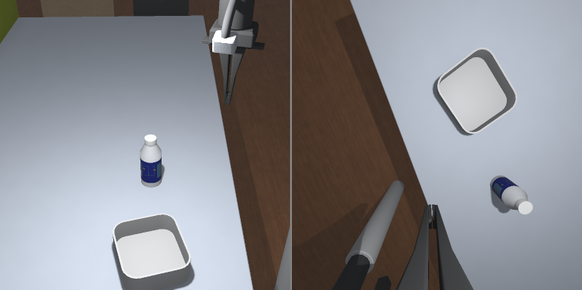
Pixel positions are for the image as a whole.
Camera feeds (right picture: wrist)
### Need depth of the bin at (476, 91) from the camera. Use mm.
about 472 millimetres

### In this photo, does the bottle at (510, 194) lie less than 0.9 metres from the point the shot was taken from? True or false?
true

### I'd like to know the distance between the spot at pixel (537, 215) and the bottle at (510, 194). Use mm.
about 206 millimetres

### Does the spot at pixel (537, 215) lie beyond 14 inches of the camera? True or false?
true

